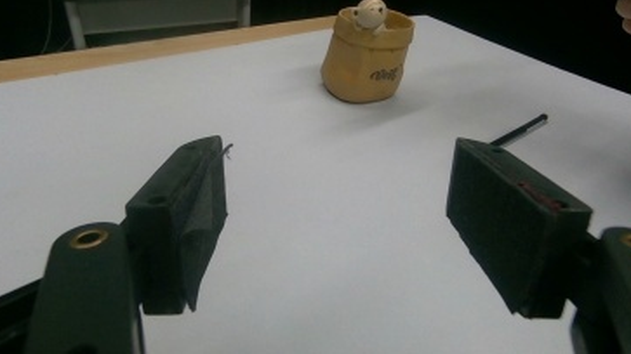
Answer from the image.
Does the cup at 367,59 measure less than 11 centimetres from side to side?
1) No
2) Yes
2
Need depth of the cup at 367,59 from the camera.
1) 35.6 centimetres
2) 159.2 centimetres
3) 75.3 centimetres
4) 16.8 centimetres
1
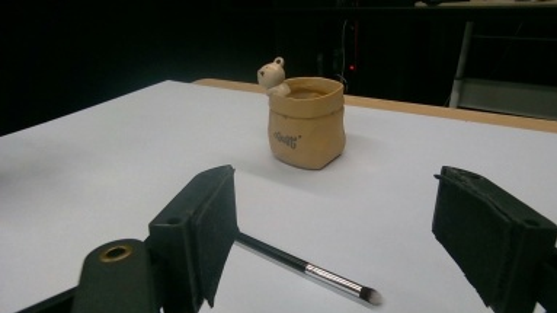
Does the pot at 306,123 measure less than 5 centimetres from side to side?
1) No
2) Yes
1
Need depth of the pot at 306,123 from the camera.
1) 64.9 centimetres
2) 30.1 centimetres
2
